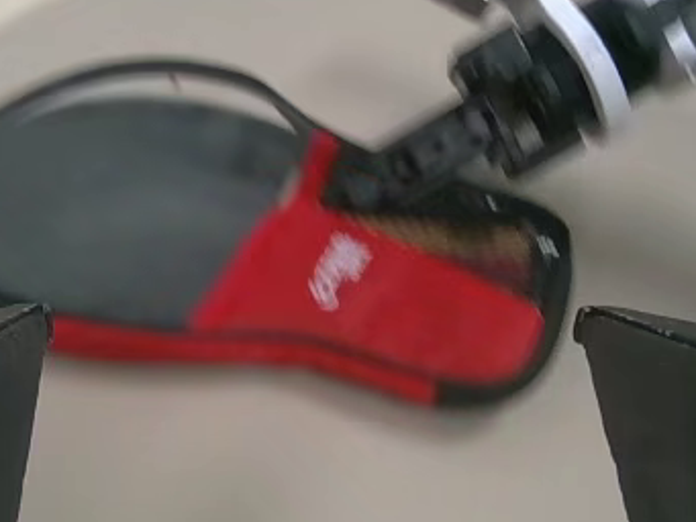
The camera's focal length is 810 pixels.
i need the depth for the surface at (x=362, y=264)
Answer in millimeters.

The camera is 312 mm from the surface at (x=362, y=264).

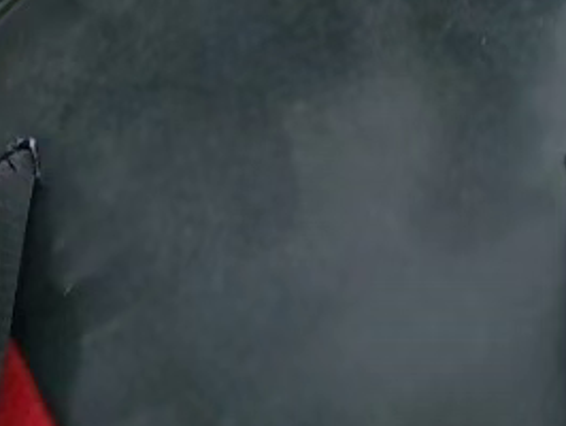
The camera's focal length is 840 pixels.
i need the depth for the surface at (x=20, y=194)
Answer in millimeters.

The camera is 94 mm from the surface at (x=20, y=194).

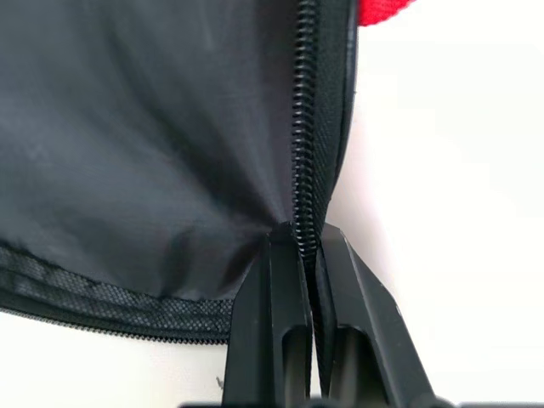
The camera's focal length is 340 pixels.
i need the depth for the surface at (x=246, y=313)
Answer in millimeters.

The camera is 64 mm from the surface at (x=246, y=313).

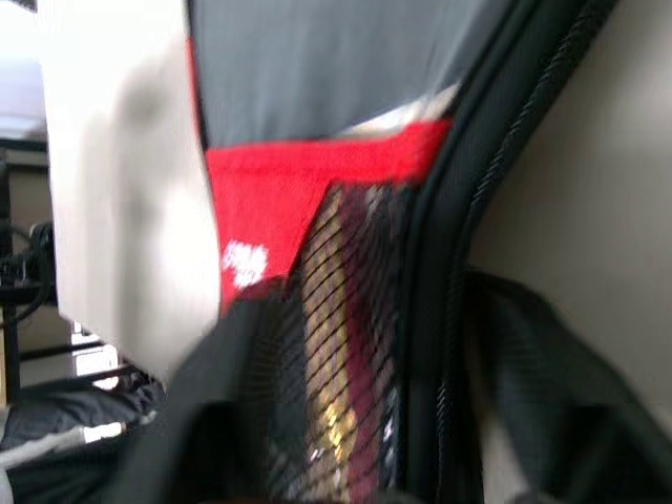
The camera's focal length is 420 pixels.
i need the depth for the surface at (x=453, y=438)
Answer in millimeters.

The camera is 88 mm from the surface at (x=453, y=438).

